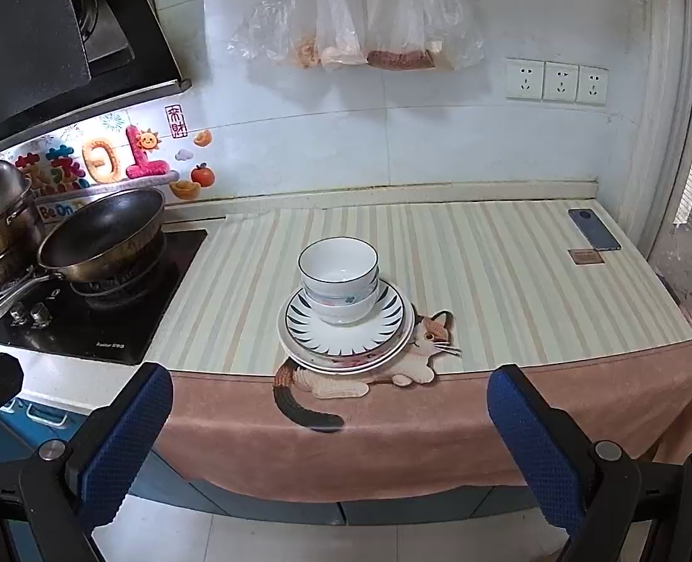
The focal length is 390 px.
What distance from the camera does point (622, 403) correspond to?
453mm

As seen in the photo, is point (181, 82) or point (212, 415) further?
point (181, 82)

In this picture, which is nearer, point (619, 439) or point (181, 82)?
point (619, 439)

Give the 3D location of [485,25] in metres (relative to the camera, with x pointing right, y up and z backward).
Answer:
(0.283, 0.494, -0.611)

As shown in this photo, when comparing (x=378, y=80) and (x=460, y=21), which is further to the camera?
(x=378, y=80)

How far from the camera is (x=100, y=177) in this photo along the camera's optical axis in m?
0.864

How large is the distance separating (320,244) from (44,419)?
0.667 m

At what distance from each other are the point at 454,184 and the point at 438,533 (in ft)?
3.237

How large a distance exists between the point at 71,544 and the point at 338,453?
50.8cm

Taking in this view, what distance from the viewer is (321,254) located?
0.589 m

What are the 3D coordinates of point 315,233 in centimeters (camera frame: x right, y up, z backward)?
(-6.6, 10.0, -83.0)

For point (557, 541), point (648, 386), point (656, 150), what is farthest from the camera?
point (557, 541)

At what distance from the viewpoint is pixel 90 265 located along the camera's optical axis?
1.923ft

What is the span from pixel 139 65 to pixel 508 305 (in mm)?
814

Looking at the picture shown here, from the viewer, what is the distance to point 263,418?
0.505 meters

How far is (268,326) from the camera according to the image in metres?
0.637

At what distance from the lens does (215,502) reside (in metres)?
0.853

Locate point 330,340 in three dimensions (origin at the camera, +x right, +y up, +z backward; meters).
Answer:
(-0.023, -0.088, -0.570)

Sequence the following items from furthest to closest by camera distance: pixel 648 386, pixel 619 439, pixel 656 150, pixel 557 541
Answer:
1. pixel 557 541
2. pixel 656 150
3. pixel 619 439
4. pixel 648 386

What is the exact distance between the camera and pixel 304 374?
55.9 cm

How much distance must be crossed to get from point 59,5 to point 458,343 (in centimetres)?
85.4

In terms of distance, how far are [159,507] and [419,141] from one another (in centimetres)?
136.2

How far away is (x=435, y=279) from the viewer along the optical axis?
0.691 m
